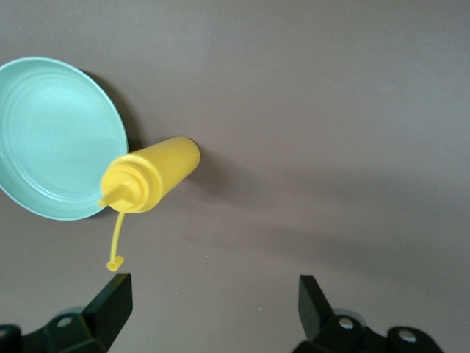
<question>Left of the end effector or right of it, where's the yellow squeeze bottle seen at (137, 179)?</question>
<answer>left</answer>
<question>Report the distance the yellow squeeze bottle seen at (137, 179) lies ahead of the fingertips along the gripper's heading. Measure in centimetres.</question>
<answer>4.9</answer>
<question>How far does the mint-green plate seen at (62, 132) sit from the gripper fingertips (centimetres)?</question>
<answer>30.8</answer>
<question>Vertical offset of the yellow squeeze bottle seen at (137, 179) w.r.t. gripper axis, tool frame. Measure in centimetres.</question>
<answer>5.3 up</answer>
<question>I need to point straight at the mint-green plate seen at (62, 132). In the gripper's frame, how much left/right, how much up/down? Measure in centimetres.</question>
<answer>20.8 left, 9.4 up</answer>
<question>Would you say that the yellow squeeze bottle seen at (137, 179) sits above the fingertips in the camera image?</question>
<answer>yes</answer>
